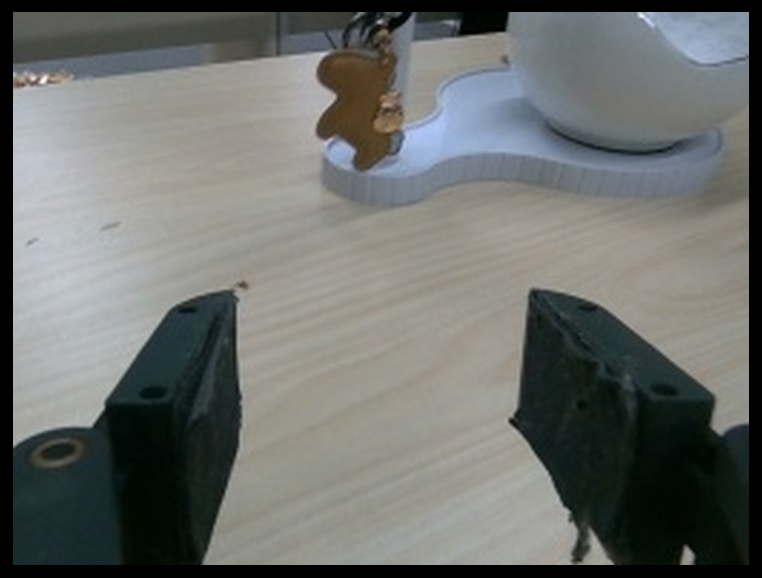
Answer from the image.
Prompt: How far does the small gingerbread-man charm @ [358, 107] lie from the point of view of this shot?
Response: 27.9 cm, roughly.

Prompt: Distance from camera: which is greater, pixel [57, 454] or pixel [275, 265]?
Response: It would be pixel [275, 265].

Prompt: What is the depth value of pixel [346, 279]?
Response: Roughly 25.0 cm from the viewpoint.

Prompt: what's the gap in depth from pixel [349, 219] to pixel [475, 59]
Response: Pixel [475, 59] is farther by 22.9 cm.

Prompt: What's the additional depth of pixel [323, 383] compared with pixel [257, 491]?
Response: About 3.6 cm.

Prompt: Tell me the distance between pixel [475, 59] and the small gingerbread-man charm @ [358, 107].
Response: Around 27.5 cm.

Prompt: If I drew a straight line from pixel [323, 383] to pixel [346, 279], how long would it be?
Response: The distance is about 6.0 cm.

